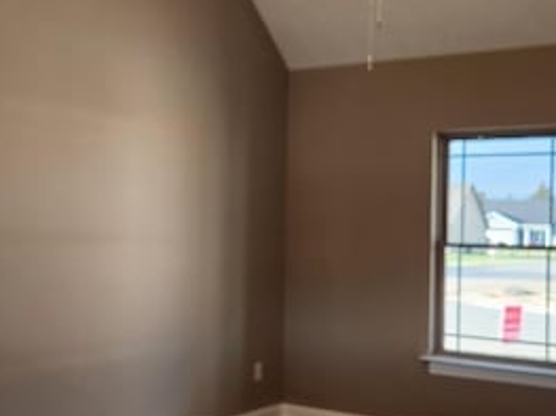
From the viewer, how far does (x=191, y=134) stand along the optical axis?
17.1 feet

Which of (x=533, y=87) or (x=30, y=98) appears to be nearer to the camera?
(x=30, y=98)

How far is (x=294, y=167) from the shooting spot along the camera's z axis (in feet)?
20.0

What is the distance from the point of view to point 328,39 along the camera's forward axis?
18.9 ft

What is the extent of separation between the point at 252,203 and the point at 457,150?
1.36 meters

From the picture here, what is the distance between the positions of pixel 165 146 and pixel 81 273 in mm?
973

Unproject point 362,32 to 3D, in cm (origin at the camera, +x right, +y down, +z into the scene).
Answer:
(53, -112, 559)

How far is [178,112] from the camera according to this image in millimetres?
5125

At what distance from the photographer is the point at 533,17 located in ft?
16.7

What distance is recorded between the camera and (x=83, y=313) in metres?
4.47

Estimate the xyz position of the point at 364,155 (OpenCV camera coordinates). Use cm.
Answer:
(57, -35, 582)

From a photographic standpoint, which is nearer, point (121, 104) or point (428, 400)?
point (121, 104)

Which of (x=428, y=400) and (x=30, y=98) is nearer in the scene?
(x=30, y=98)

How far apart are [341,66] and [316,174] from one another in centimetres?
75

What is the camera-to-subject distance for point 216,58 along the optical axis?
17.8 ft

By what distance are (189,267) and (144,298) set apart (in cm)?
43

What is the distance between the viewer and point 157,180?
4966 mm

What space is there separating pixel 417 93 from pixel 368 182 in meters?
0.65

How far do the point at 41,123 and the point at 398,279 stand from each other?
258cm

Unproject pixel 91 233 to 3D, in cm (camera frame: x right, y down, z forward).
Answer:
(-98, 13, 451)

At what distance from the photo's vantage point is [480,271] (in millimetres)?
5563
